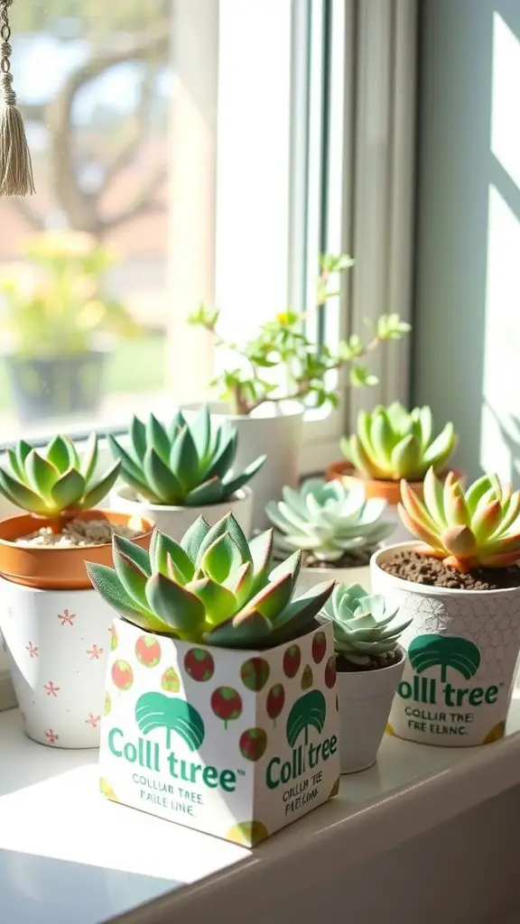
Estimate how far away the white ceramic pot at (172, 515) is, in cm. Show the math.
Opposite edges: (111, 507), (252, 508)
True span ≈ 8.6 cm
Apparent span = √((252 - 111)² + (508 - 507)²) = 141 px
Focal length ≈ 1960 px
Depth = focal length · true span / apparent span = 1960 · 8.6 / 141 = 119.5 cm
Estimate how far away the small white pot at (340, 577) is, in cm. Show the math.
Opposite edges: (297, 581), (370, 577)
True span ≈ 4.6 cm
Apparent span = √((370 - 297)² + (581 - 577)²) = 73 px
Depth = focal length · true span / apparent span = 1960 · 4.6 / 73 = 123.5 cm
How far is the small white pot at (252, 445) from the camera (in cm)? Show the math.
Opposite edges: (259, 411), (258, 532)
True span ≈ 8.3 cm
Apparent span = √((259 - 258)² + (532 - 411)²) = 121 px
Depth = focal length · true span / apparent span = 1960 · 8.3 / 121 = 134.4 cm
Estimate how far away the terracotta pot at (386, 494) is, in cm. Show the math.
Opposite edges: (325, 470), (463, 479)
True span ≈ 9.4 cm
Apparent span = √((463 - 325)² + (479 - 470)²) = 138 px
Depth = focal length · true span / apparent span = 1960 · 9.4 / 138 = 133.5 cm
